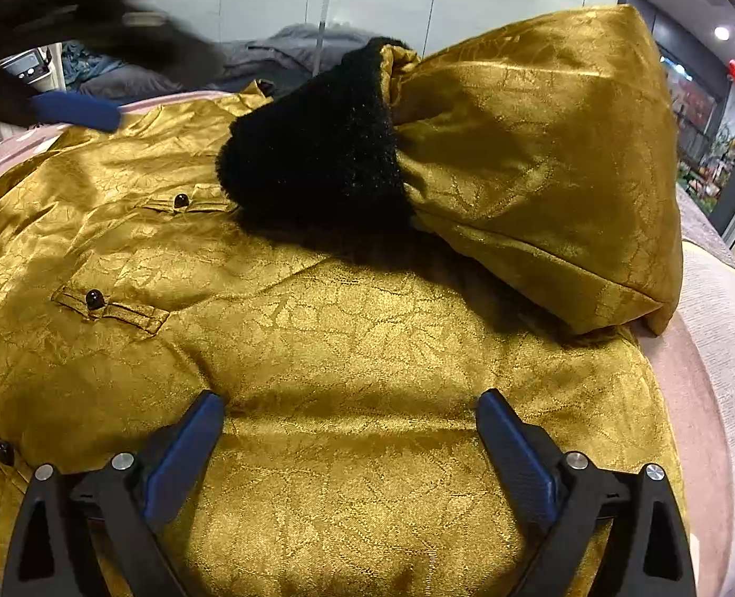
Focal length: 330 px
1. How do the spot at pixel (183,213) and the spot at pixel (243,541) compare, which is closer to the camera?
the spot at pixel (243,541)
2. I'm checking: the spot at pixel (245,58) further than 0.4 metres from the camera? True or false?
true
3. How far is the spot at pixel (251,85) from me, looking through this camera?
0.350 metres
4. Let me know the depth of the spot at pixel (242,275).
0.137 metres
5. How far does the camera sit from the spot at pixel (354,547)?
0.073 metres
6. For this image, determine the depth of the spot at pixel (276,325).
0.120 metres
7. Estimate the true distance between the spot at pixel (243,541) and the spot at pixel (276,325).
0.079 metres
